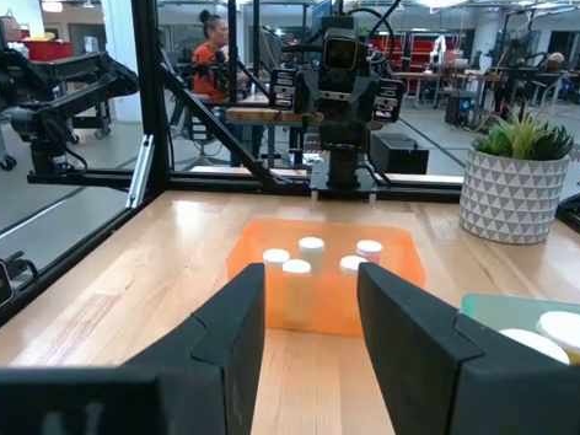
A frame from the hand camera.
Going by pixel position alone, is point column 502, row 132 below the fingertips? no
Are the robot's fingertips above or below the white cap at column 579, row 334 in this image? above
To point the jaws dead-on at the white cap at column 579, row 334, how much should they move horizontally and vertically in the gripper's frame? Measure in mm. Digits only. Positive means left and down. -201, 123
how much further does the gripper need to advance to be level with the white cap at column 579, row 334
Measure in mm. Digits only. 138
